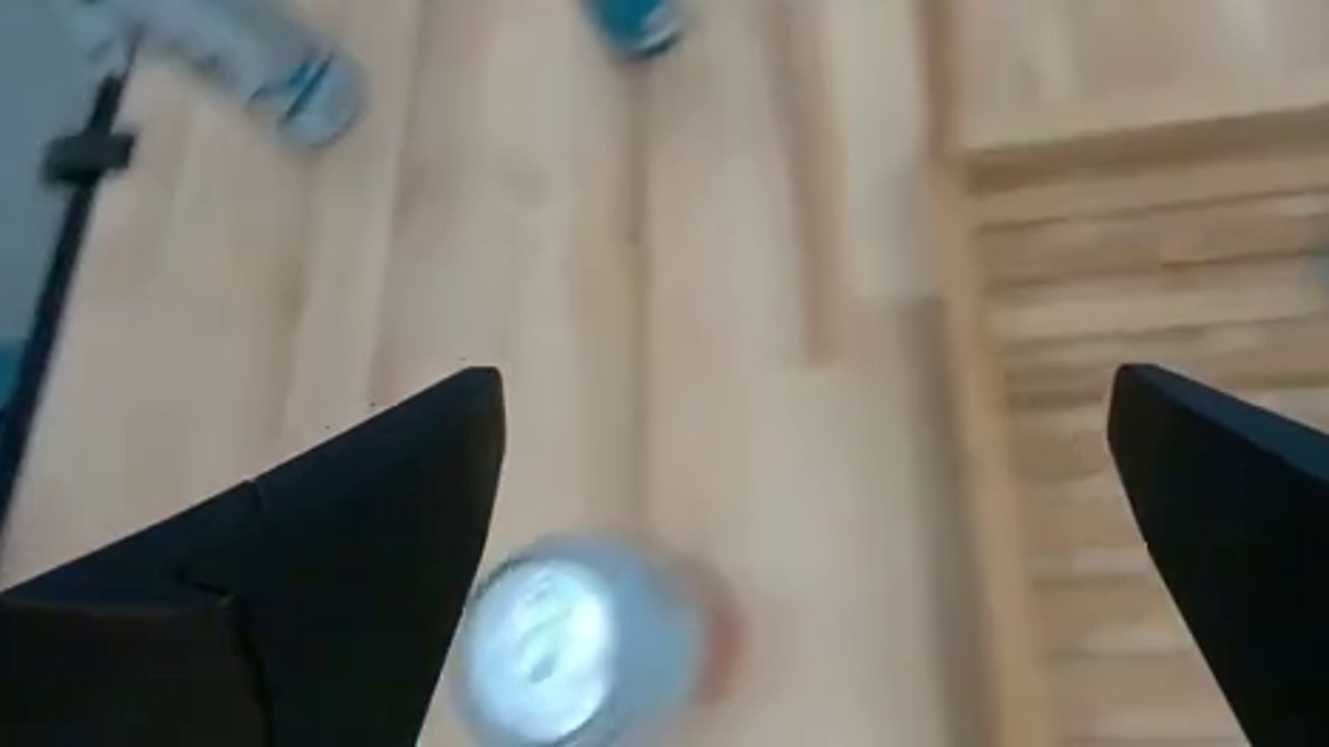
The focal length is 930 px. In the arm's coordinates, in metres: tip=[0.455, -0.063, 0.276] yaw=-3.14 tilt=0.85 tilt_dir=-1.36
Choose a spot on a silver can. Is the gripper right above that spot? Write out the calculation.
Silver can: at (589, 646)
Going straight down, the gripper lands at: (919, 612)
Offset right in the picture ≈ -0.086 m
Offset up in the picture ≈ -0.018 m
Picture right, in the arm's axes = (cos(yaw), sin(yaw)) = (cos(-3.14), sin(-3.14)) = (-1.000, -0.002)
Picture up, in the arm's axes = (-sin(yaw), cos(yaw)) = (0.002, -1.000)
Move = offset right * picture right + offset up * picture up = -0.086 * (-1.000, -0.002) + (-0.018) * (0.002, -1.000) = (0.086, 0.018) m
Target = tip + move = (0.455, -0.063) + (0.086, 0.018) = (0.541, -0.045) m
Length of the move = sqrt(0.086^2 + 0.018^2) = 0.088 m
Lined up (within 0.02 m)? 0.088 >= 0.02, so no
